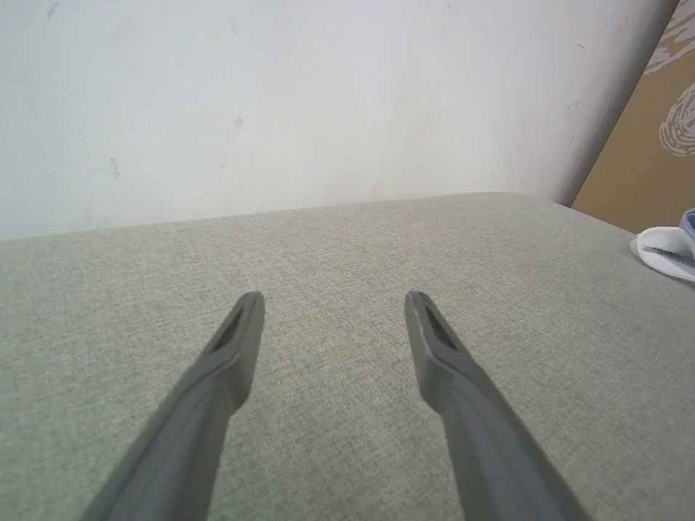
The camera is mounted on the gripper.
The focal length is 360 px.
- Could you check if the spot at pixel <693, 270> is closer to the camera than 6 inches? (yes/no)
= no
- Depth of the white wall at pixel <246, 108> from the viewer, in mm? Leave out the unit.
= 383
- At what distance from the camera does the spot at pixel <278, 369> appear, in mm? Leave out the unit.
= 143
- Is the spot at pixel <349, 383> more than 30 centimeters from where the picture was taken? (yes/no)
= no
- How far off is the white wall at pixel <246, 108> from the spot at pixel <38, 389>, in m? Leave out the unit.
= 0.335
